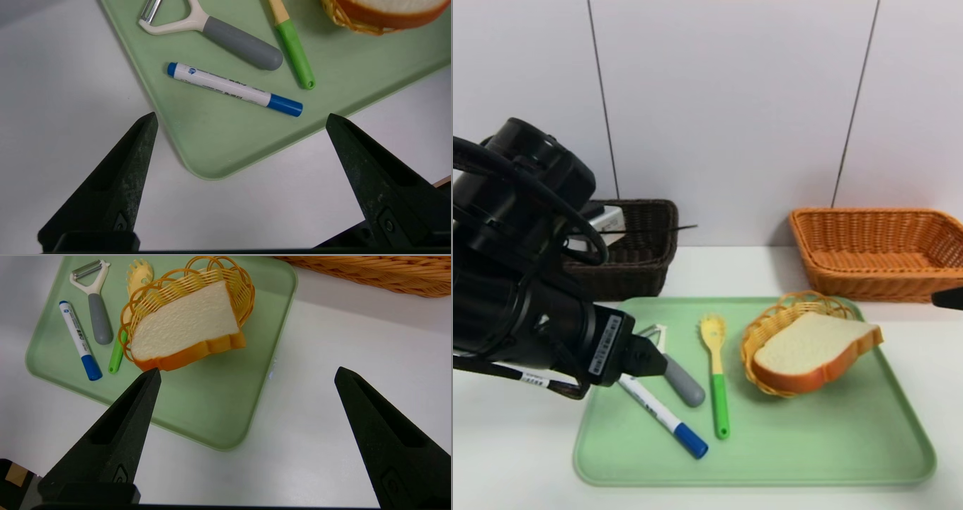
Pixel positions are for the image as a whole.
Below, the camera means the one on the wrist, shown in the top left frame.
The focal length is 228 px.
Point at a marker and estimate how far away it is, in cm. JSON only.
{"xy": [225, 86], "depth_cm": 23.1}
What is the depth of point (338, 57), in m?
0.257
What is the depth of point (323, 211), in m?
0.279
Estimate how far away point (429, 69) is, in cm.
27.3
